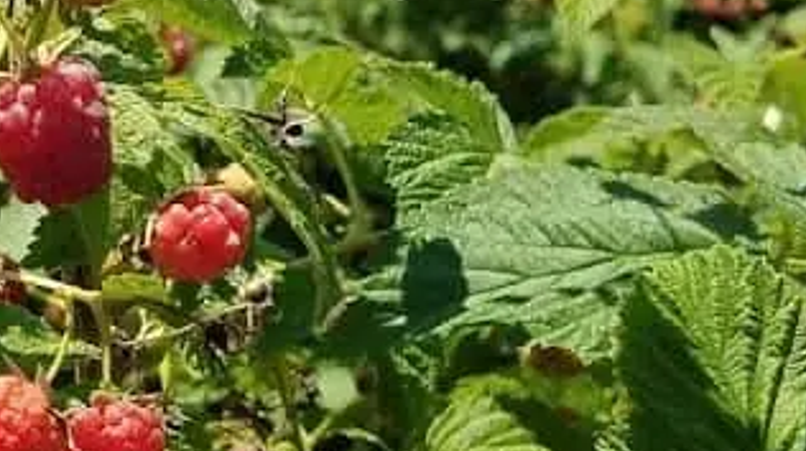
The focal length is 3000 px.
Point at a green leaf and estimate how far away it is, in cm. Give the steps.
Pixel: (549, 245)
Opposite edges: (404, 281), (725, 200)
Apparent span = √((725 - 404)² + (281 - 200)²) = 331 px
Actual span ≈ 5.6 cm
Distance = focal length · actual span / apparent span = 3000 · 5.6 / 331 = 50.8 cm
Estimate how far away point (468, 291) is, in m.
0.495
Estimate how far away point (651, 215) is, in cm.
50.6
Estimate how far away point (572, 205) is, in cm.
50.8
